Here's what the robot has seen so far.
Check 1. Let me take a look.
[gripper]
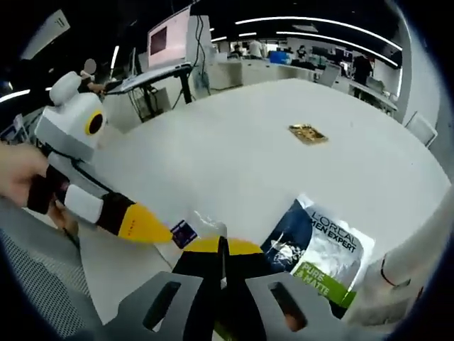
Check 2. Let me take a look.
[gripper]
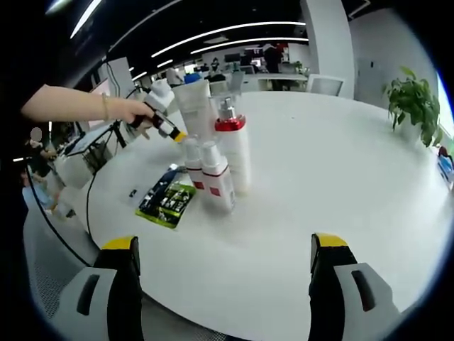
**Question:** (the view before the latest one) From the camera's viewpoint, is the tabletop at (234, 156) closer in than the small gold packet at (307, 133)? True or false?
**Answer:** true

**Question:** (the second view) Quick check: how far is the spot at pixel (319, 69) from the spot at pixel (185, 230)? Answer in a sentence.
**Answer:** Measured point to point, the spot at pixel (319, 69) and the spot at pixel (185, 230) are 2845 mm apart.

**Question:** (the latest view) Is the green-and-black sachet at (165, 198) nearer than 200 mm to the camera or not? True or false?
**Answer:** false

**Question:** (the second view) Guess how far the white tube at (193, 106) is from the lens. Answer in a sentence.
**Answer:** The distance between the lens and the white tube at (193, 106) is 202 mm.

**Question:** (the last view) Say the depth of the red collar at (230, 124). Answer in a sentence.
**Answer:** The z-distance from the camera to the red collar at (230, 124) is 187 mm.

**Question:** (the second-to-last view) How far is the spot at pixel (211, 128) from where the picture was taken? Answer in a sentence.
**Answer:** From where the picture was taken, the spot at pixel (211, 128) is about 295 mm away.

